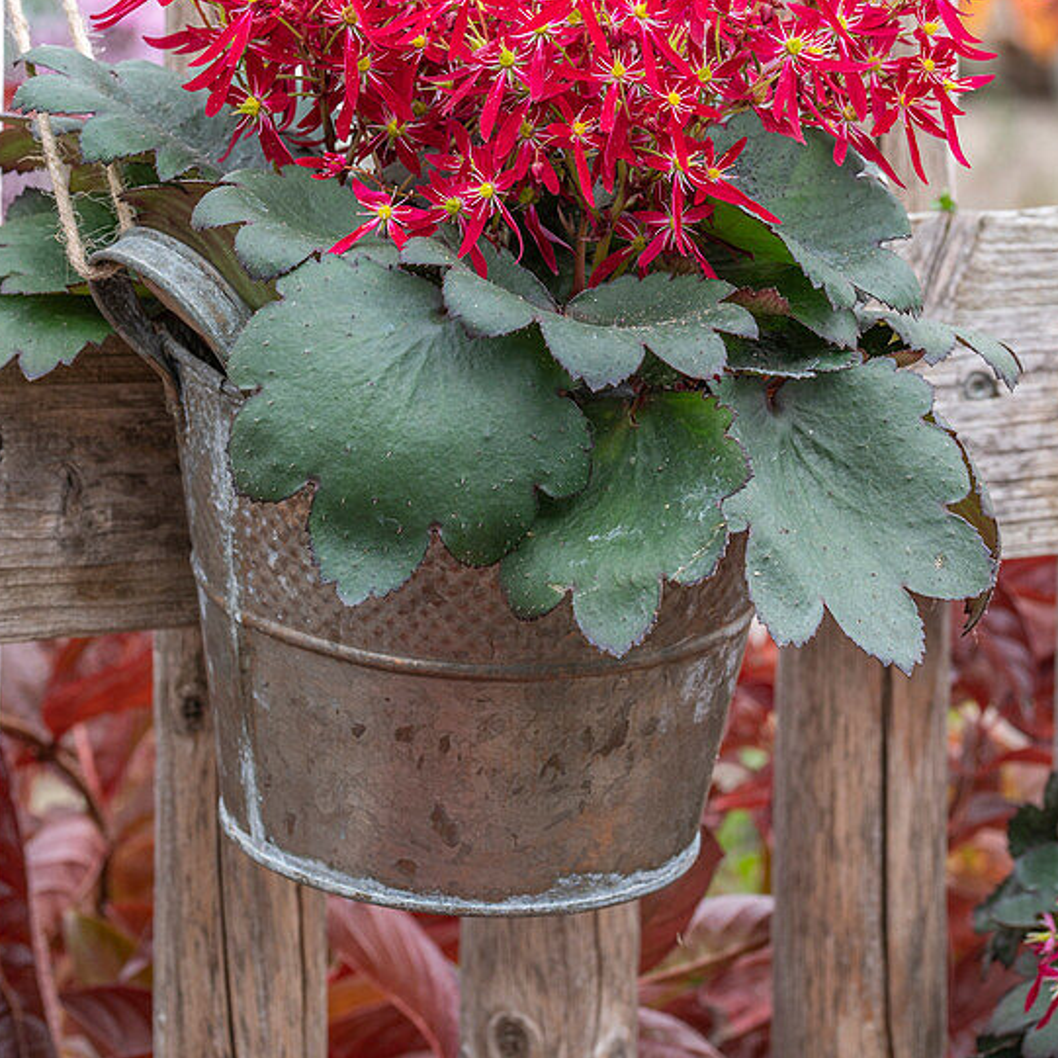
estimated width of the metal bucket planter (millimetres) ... 167
